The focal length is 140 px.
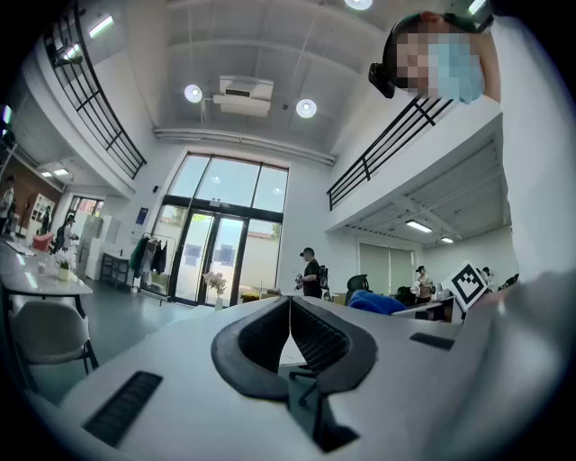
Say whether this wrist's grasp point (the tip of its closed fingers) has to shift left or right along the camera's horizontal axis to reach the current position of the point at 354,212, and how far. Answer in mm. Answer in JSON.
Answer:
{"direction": "right", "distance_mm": 1321}

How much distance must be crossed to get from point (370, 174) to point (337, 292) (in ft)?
9.336

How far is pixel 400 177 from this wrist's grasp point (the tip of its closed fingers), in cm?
233.3

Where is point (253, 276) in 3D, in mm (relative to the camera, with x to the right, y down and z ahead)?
(-839, 1148, 3127)

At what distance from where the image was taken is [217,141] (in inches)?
141.30

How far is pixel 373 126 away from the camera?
235.9cm

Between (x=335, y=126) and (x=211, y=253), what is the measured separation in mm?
5109

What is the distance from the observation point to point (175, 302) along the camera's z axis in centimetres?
241.1

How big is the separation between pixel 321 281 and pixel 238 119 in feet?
16.965

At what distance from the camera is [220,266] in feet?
9.837

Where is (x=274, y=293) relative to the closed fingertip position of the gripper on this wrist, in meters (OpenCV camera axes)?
(-0.280, 1.264, 2.537)

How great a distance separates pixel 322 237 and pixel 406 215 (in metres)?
2.172

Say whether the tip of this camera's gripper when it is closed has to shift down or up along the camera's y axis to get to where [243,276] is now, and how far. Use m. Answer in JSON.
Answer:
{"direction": "down", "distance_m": 1.086}

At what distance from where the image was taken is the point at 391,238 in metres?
4.199

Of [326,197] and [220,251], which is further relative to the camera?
[326,197]

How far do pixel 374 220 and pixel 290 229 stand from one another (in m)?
2.237

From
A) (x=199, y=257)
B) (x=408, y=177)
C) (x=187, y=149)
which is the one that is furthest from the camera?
(x=187, y=149)

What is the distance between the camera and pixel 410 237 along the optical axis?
4.002 m

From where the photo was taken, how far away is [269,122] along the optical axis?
3.739 m

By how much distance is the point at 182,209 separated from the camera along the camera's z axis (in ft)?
10.119

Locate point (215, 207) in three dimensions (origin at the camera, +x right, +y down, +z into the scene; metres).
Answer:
(-1.913, -0.578, 3.317)

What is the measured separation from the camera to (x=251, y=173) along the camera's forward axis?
397.0cm

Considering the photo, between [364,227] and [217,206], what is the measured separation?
4200 mm

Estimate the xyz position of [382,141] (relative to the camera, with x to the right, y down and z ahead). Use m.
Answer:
(1.916, -1.774, 2.135)

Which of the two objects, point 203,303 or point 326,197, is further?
point 326,197

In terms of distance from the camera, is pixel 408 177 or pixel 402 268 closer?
pixel 408 177

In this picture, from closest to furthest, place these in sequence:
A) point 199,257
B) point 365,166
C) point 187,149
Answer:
point 365,166 → point 199,257 → point 187,149
